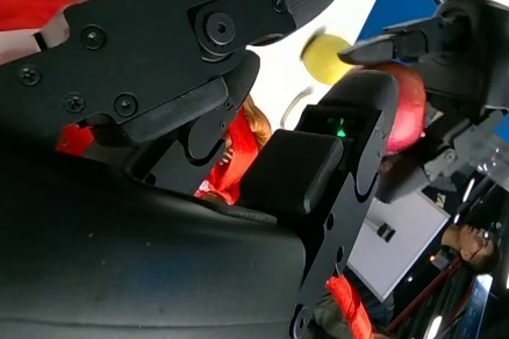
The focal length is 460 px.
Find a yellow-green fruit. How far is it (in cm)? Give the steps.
Position in the image: (321, 60)
Edges: (310, 74), (345, 40)
Span in pixels = sqrt((345 - 310)^2 + (74 - 40)^2) = 49 px
Physical span ≈ 5.7 cm
Distance = focal length * physical span / span in pixels = 460 * 5.7 / 49 = 53.5 cm
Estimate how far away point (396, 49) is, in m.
0.316
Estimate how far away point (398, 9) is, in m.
1.192
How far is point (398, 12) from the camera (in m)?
1.194
